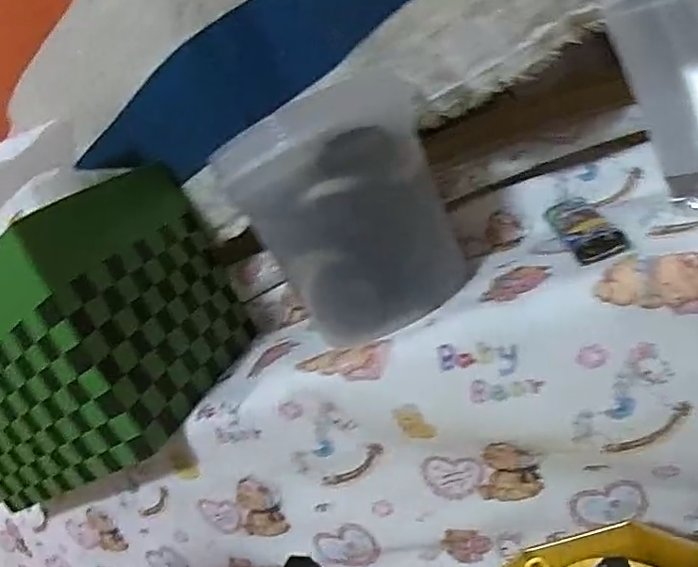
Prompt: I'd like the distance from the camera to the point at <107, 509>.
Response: Close to 12.6 in.

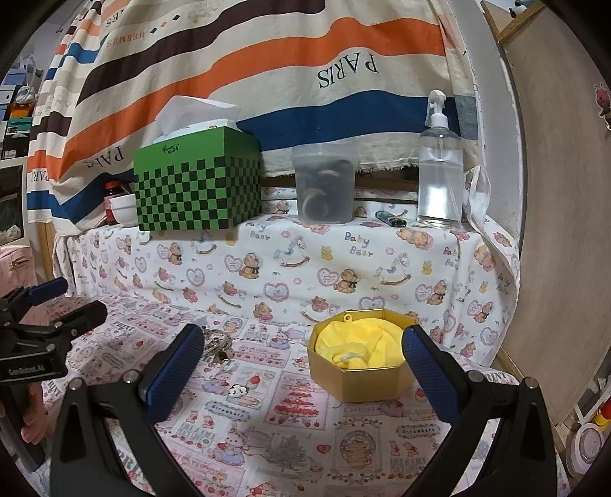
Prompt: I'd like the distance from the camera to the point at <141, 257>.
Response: Close to 13.7 in.

